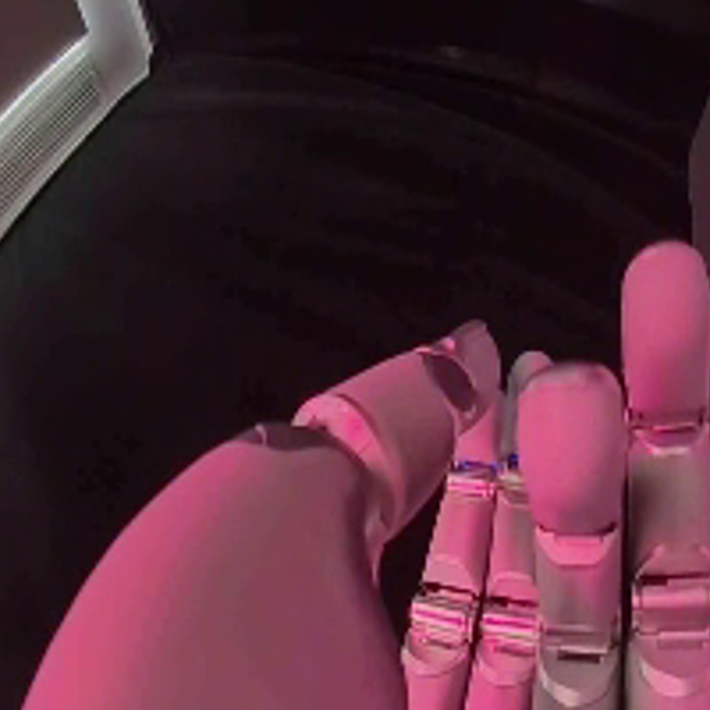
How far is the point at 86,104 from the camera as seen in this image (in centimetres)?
143.7

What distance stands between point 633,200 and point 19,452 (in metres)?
1.335

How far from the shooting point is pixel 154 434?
0.773m

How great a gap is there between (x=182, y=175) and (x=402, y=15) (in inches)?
25.18

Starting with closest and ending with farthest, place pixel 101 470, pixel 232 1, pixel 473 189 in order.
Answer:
pixel 101 470
pixel 473 189
pixel 232 1

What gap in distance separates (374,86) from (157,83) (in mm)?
745

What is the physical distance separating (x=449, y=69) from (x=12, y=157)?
1.261 meters

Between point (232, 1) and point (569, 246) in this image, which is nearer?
point (569, 246)

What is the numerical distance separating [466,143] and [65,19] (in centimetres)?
137.1

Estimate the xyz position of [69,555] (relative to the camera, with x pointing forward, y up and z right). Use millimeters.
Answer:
(676, -241, -475)

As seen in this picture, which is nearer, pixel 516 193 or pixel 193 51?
pixel 516 193

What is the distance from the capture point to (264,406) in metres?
0.776

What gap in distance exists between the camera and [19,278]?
1.064 meters

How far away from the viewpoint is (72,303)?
975mm

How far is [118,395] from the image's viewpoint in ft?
2.708

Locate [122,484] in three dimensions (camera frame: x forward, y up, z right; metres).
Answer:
(0.732, -0.158, -0.389)

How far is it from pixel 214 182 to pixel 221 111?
0.279 metres

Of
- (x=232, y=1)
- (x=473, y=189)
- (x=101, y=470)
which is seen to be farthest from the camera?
(x=232, y=1)

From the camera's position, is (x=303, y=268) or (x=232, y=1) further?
(x=232, y=1)

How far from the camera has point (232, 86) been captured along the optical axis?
4.439 feet

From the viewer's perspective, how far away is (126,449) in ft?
2.512

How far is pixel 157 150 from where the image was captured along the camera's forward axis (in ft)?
4.068

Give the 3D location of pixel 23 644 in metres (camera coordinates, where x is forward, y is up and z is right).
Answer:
(0.604, -0.344, -0.549)
